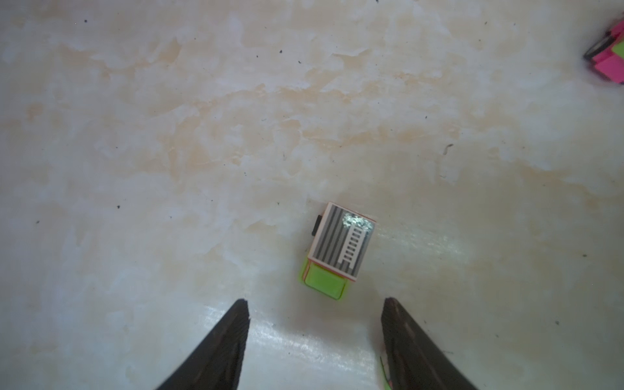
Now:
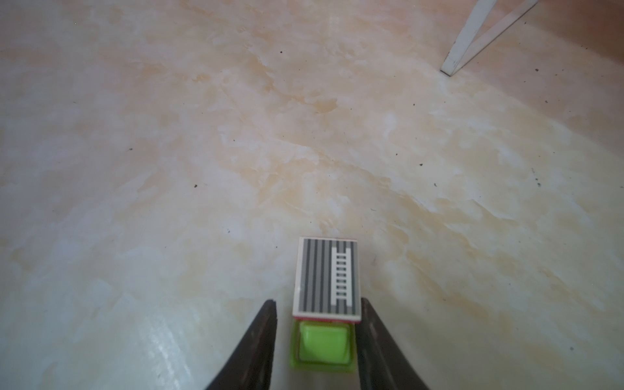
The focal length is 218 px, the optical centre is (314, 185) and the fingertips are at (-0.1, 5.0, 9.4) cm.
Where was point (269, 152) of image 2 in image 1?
[154, 135]
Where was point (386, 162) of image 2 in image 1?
[252, 70]
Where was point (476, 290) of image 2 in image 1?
[359, 124]
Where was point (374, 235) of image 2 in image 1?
[274, 138]
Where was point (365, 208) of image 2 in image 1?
[257, 122]
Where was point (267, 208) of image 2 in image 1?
[186, 180]
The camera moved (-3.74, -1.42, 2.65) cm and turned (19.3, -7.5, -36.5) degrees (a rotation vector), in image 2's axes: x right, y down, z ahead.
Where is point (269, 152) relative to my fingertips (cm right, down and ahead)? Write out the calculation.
Same point in image 1: (154, 135)
Lens distortion: small
With the camera's turn undone = (154, 135) rotated by (-19.3, 7.5, 36.5) degrees = (233, 141)
Shift in x = 233 - 269 = -36 px
Pixels from centre = 233 - 314 = -81 px
Depth = (focal length × move right - pixels from centre × move ahead) / shift = (218 × (-3.74) - (-81) × 2.65) / (-36) = (-815.32 - (-214.65)) / (-36) = -600.67 / (-36) = 16.7 cm
Right of the camera = (x - centre x) × depth / focal length = (269 - 314) × 16.7 / 218 = -3.4 cm
Down from the camera = (y - centre y) × depth / focal length = (152 - 185) × 16.7 / 218 = -2.5 cm
Offset = (right, down, depth) - fingertips = (-3.4, -2.5, 16.7) - (-0.1, 5.0, 9.4) = (-3.3, -7.5, 7.3) cm
Is that point where the fingertips would close? no
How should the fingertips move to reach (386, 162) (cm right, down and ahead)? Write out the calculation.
Same point in image 1: (252, 70)
Lens distortion: small, but non-square pixels can throw off triangulation
Depth ≈ 15.7 cm
Right of the camera ≈ 5.1 cm
Down from the camera ≈ -1.5 cm
Offset = (right, down, depth) - fingertips = (5.1, -1.5, 15.7) - (-0.1, 5.0, 9.4) = (5.2, -6.5, 6.3) cm
Is that point where the fingertips would close? no
